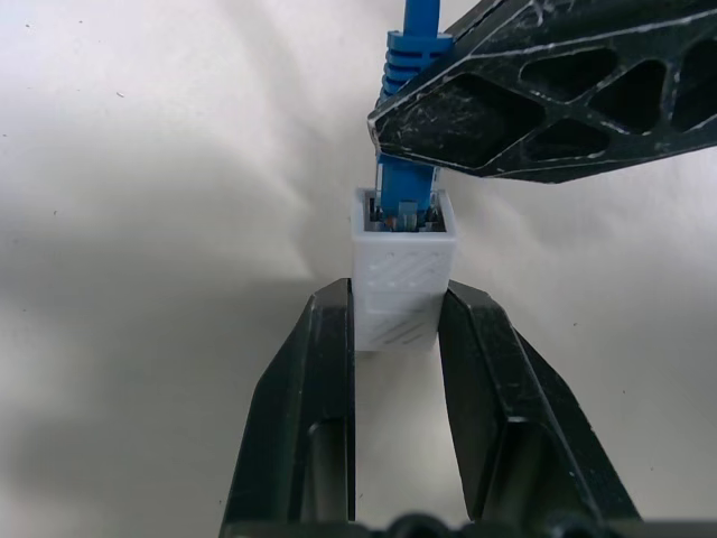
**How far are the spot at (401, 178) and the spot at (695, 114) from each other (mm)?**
around 45mm

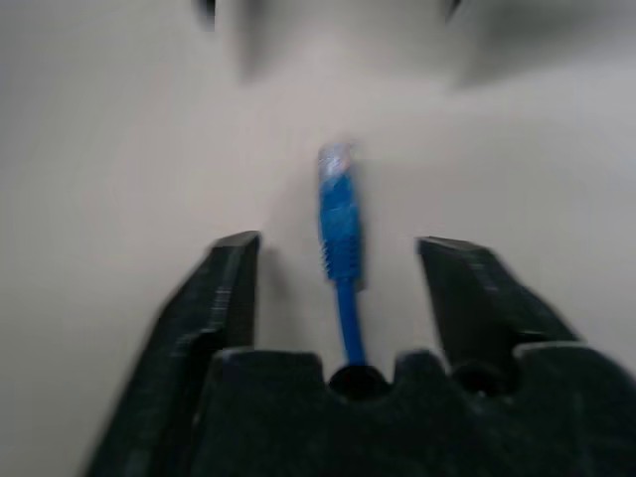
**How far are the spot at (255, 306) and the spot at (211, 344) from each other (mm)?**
around 35mm

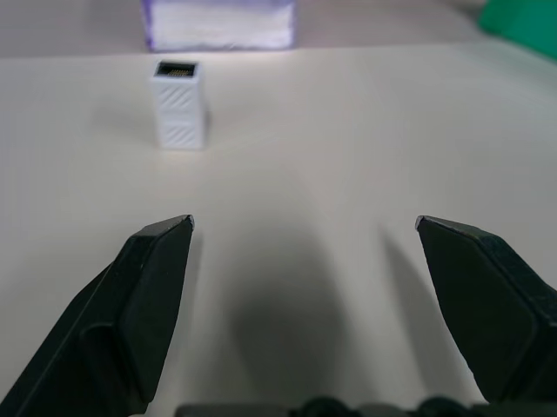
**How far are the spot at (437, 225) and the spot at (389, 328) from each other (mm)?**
around 36mm

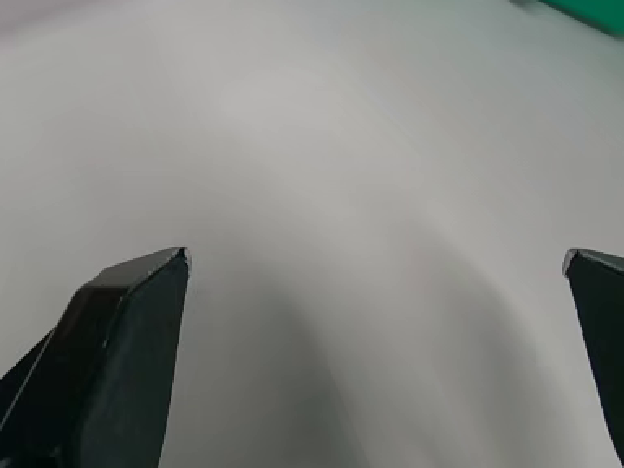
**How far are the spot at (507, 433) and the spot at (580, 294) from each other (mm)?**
around 35mm

